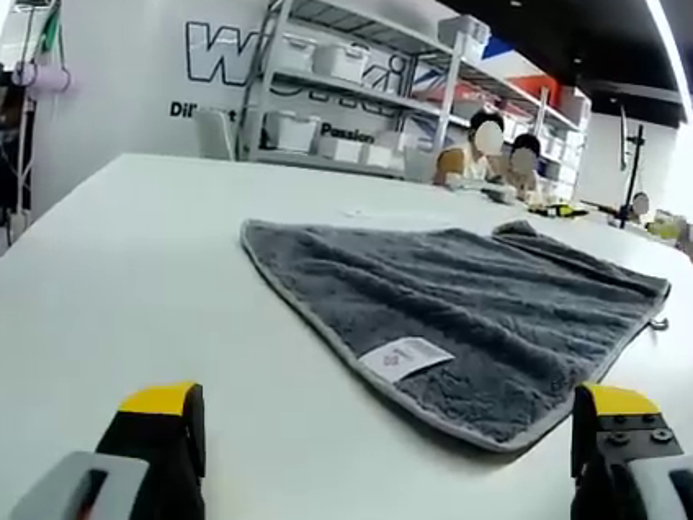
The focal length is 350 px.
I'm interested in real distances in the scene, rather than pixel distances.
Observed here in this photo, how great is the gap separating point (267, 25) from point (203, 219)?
8.201 ft

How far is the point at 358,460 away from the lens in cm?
12.7

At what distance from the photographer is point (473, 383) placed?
0.562ft

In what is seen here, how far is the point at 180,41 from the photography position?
1931mm

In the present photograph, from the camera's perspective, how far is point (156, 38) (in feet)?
5.963

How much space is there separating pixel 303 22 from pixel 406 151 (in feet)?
4.533

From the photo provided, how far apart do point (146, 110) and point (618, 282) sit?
8.927ft

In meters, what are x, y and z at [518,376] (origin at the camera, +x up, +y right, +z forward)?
(-0.071, 0.098, 0.176)

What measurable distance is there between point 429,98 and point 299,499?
3292mm

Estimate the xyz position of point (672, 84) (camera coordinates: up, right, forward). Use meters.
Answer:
(2.479, 4.587, 2.752)

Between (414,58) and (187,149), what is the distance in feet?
7.166

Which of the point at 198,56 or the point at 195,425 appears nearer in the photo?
the point at 195,425

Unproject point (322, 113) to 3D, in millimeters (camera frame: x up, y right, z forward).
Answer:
(1211, -228, 2711)

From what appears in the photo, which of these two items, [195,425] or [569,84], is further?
[569,84]

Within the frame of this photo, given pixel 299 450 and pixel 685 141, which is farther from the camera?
pixel 685 141

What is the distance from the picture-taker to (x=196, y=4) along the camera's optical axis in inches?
72.74

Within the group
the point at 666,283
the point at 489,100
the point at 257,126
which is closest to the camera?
the point at 666,283

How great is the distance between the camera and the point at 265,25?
2.157 m

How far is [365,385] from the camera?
0.176 meters

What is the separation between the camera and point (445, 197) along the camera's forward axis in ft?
3.524

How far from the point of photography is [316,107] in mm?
2660

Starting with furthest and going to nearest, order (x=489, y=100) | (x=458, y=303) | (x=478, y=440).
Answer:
(x=489, y=100) > (x=458, y=303) > (x=478, y=440)

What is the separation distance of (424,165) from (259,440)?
2126mm
